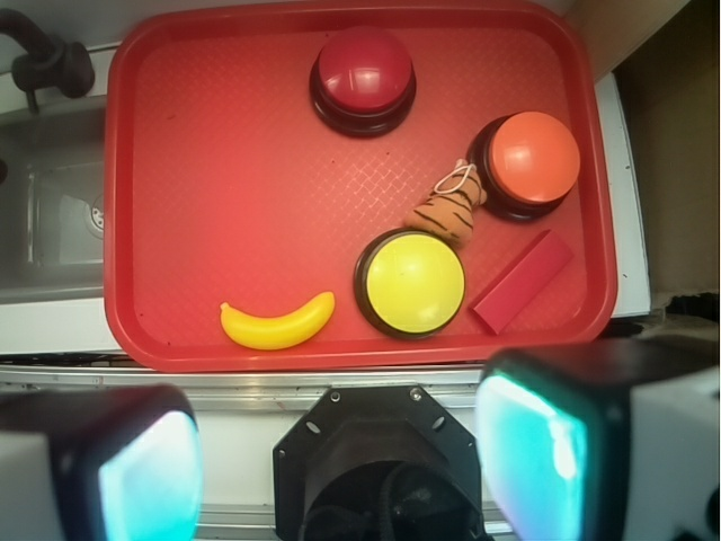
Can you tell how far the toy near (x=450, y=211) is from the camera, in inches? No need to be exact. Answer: 10 inches
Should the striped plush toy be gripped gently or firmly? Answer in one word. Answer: Gently
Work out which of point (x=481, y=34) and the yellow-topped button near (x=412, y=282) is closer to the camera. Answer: the yellow-topped button near (x=412, y=282)
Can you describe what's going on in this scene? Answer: A red tray holds three round push buttons with red, orange and yellow tops, along with a yellow banana, a small striped plush toy and a red block. The tray sits over a counter with a sink and a dark faucet on the left. Parts of a gripper show at the bottom of the view, with a bluish-green glow on its fingers.
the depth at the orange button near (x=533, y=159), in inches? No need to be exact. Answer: 11 inches
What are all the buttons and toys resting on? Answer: A red tray
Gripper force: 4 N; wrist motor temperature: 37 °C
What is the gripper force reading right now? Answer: The gripper force is reading 4 N.
